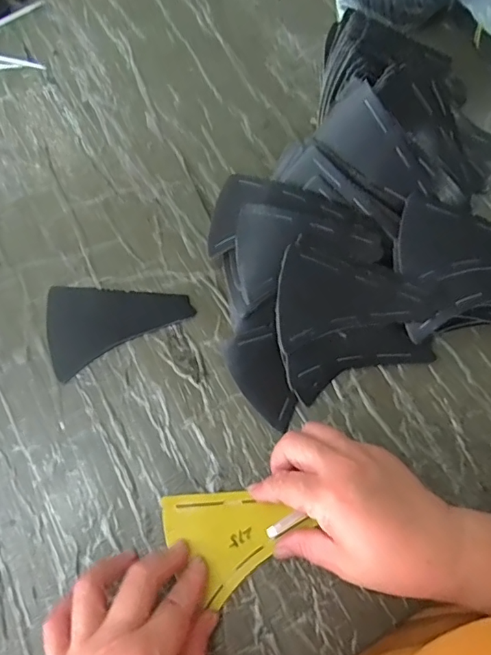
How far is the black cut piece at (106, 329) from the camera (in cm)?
43.1
